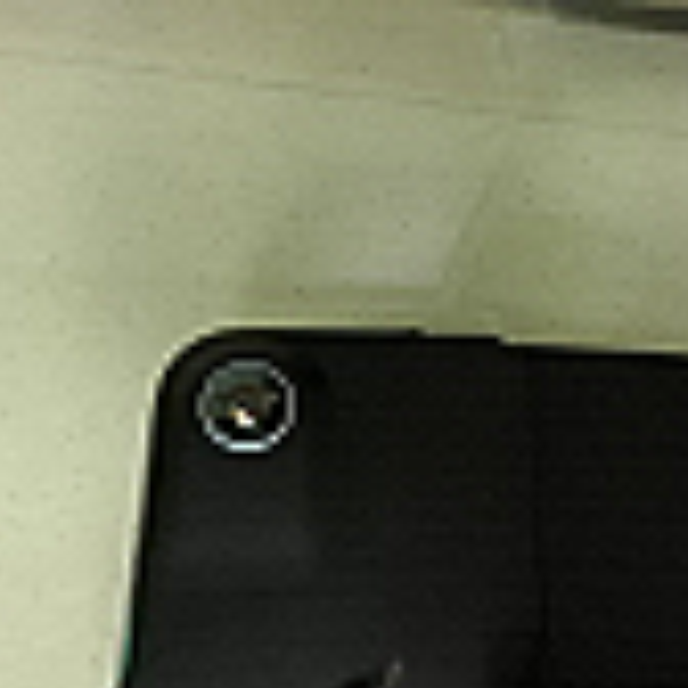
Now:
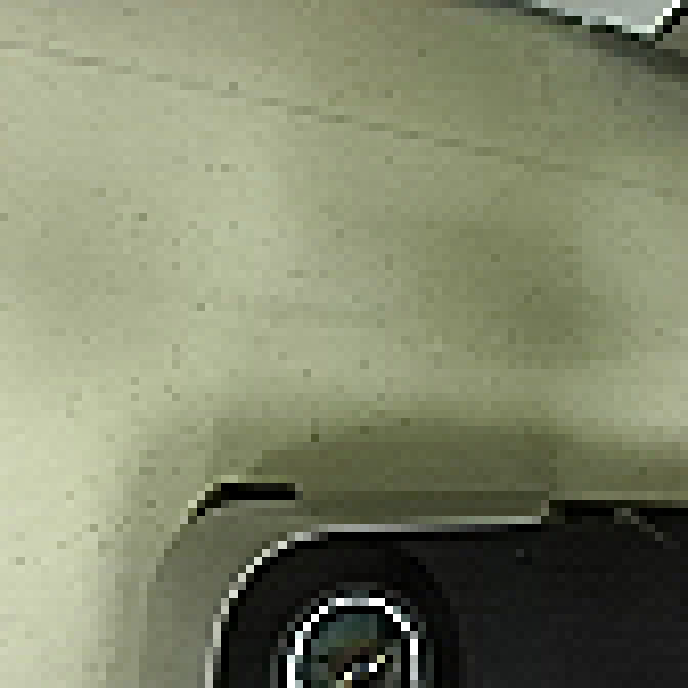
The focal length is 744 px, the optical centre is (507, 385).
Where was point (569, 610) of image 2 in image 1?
[422, 391]
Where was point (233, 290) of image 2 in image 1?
[243, 231]
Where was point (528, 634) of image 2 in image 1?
[387, 405]
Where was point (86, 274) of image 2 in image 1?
[132, 224]
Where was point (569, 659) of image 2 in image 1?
[420, 424]
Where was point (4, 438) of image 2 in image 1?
[78, 346]
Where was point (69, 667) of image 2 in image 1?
[129, 511]
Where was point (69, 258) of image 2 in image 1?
[120, 213]
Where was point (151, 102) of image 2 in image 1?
[177, 93]
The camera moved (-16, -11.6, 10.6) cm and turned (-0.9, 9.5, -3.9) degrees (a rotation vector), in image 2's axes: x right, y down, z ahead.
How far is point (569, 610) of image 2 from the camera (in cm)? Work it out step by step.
Match in image 1: (422, 391)
Lens distortion: small
Corrected for the turn = (422, 391) rotated by (0.9, -9.5, 3.9) degrees = (294, 369)
Disparity in x = 294 − 569 = -275 px
Pixels from centre = 294 − 507 = -213 px
Depth = (focal length × move right − pixels from centre × move ahead) ÷ disparity = (744 × (-16) − (-213) × 10.6) ÷ (-275) = (-11904 − (-2257.8)) ÷ (-275) = -9646.2 ÷ (-275) = 35.1 cm
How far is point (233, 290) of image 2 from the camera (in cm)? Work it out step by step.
Match in image 1: (243, 231)
Lens distortion: small
Corrected for the turn = (243, 231) rotated by (0.9, -9.5, 3.9) degrees = (106, 183)
Disparity in x = 106 − 233 = -127 px
Pixels from centre = 106 − 507 = -401 px
Depth = (focal length × move right − pixels from centre × move ahead) ÷ disparity = (744 × (-16) − (-401) × 10.6) ÷ (-127) = (-11904 − (-4250.6)) ÷ (-127) = -7653.4 ÷ (-127) = 60.3 cm
